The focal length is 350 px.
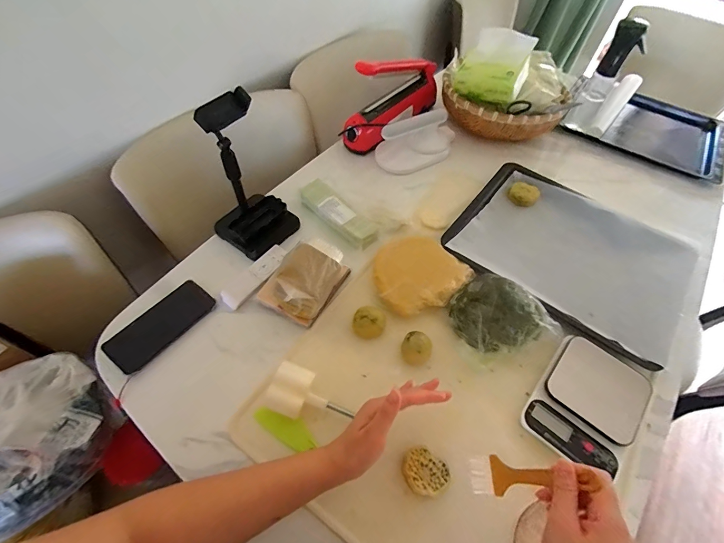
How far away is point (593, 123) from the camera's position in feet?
2.935

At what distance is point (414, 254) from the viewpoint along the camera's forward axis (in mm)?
626

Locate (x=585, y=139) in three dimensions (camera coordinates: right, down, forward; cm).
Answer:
(56.9, -33.5, 90.2)

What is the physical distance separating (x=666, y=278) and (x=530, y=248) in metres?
0.229

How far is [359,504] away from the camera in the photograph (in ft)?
1.455

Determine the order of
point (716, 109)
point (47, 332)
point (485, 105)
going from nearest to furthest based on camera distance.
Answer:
point (47, 332), point (485, 105), point (716, 109)

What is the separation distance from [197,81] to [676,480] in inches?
67.83

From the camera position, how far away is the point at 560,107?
79.3 centimetres

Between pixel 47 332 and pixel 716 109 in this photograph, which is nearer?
pixel 47 332

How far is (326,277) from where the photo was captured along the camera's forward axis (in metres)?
0.532

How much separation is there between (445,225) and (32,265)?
73.6 centimetres

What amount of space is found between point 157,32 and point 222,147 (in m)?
0.229

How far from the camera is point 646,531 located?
1.032 metres

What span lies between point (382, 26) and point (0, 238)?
1.122 meters

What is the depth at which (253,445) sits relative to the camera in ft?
1.585

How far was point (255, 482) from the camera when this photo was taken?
1.232 ft

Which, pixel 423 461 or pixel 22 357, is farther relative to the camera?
pixel 22 357

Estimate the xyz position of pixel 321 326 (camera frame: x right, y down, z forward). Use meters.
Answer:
(-0.065, 0.089, 0.571)

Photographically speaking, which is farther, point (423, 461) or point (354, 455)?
point (423, 461)

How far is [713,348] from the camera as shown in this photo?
0.993 meters

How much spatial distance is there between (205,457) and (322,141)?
74.1 centimetres

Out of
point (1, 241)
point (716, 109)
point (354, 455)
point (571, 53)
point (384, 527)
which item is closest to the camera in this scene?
point (354, 455)

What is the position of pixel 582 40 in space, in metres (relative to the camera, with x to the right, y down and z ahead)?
(0.951, -0.994, 1.525)
